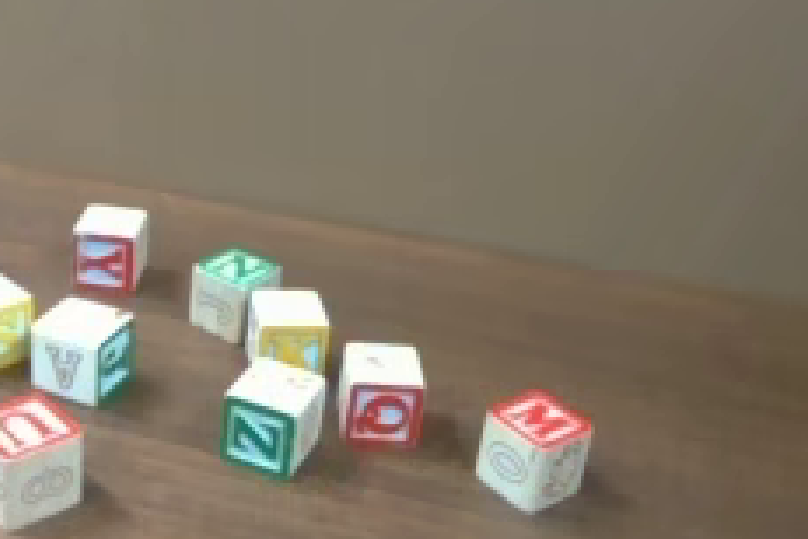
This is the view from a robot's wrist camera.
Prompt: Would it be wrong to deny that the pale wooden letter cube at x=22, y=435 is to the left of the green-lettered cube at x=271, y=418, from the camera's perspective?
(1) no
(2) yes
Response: (2)

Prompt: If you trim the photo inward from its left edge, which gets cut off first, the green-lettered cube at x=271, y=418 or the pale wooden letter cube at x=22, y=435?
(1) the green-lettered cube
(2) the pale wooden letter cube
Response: (2)

